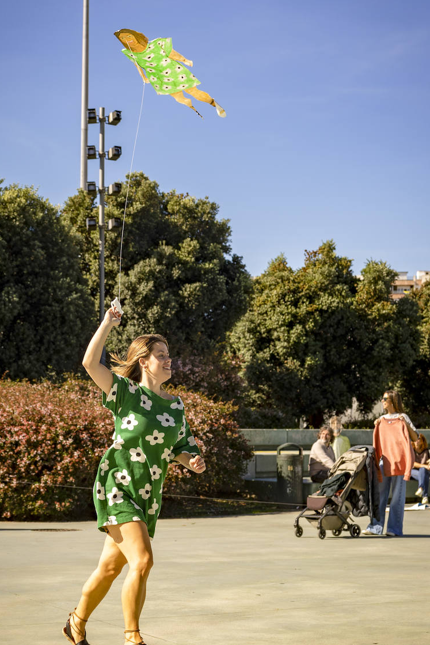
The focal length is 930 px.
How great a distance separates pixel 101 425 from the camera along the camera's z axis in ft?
46.0

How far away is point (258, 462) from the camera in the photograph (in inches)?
725

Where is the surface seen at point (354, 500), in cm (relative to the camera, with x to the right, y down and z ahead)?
(183, 234, 1228)

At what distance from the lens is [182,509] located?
48.8 ft

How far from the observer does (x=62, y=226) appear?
30.1 metres

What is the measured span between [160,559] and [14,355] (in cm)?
1892

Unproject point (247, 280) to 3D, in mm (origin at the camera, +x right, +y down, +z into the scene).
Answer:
(1285, -1665, 37129)

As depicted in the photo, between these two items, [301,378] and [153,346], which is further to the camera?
[301,378]

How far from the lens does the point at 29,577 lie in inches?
331

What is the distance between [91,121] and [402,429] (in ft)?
42.3

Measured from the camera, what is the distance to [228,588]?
788 centimetres

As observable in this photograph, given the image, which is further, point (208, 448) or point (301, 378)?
point (301, 378)

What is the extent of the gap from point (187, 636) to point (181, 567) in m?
3.17

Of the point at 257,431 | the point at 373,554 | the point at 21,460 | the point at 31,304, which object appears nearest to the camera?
the point at 373,554

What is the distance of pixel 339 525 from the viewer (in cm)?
1203

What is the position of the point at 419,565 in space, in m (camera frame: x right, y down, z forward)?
(2.06, 2.44, 9.42)

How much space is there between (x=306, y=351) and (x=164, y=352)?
1354 inches

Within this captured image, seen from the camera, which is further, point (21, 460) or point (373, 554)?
point (21, 460)

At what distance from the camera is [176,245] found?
36.2m

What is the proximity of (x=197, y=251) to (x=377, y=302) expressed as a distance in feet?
37.2

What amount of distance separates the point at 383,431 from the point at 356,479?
0.71 metres

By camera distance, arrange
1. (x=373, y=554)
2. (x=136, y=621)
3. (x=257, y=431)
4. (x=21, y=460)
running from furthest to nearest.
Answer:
(x=257, y=431) > (x=21, y=460) > (x=373, y=554) > (x=136, y=621)

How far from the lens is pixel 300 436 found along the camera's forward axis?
2351cm
